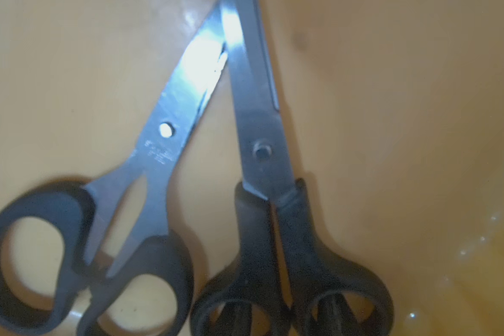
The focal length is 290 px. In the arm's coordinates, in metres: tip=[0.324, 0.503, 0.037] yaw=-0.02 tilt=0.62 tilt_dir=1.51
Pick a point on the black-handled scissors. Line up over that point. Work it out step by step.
Black-handled scissors: pixel (78, 207)
Where the gripper would land: (288, 294)
Gap right in the picture ≈ -0.060 m
Gap up in the picture ≈ 0.028 m
Picture right, in the arm's axes = (cos(yaw), sin(yaw)) = (cos(-0.02), sin(-0.02)) = (1.000, -0.020)
Picture up, in the arm's axes = (-sin(yaw), cos(yaw)) = (0.020, 1.000)
Move = gap right * picture right + gap up * picture up = -0.060 * (1.000, -0.020) + 0.028 * (0.020, 1.000) = (-0.059, 0.029) m
New position = tip + move = (0.324, 0.503) + (-0.059, 0.029) = (0.265, 0.532) m
Distance to move = sqrt((-0.059)^2 + 0.029^2) = 0.066 m
Lined up already (within 0.02 m)? 0.066 >= 0.02, so no
